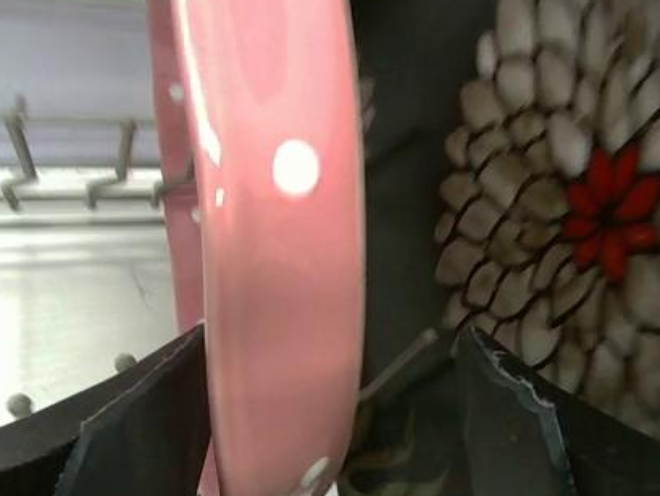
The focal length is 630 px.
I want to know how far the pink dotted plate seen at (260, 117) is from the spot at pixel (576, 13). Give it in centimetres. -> 8.5 centimetres
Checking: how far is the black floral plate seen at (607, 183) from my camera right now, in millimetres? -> 126 millimetres
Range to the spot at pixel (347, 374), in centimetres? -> 10.2 centimetres
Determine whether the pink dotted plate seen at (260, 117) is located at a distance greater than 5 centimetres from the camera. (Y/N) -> Y
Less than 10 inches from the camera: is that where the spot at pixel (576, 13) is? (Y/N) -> Y
